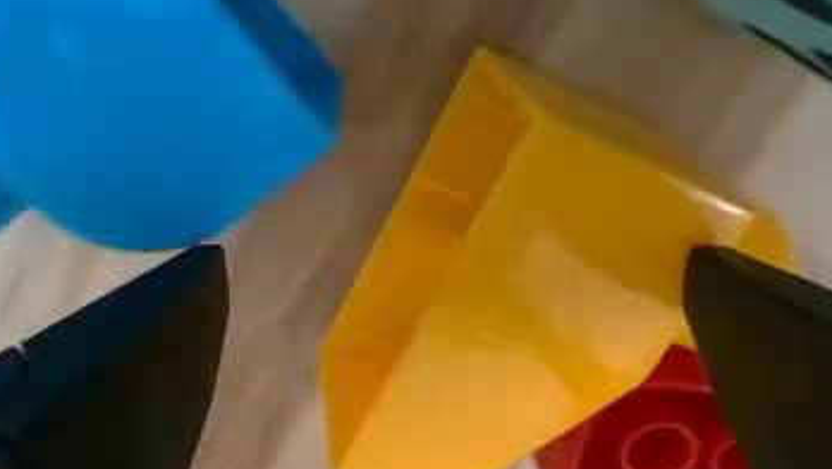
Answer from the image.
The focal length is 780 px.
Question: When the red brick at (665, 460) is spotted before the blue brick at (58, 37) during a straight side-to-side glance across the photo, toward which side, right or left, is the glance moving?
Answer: left

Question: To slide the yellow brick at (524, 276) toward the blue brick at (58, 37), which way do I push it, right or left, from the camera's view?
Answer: left

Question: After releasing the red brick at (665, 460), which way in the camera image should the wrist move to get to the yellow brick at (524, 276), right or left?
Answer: left

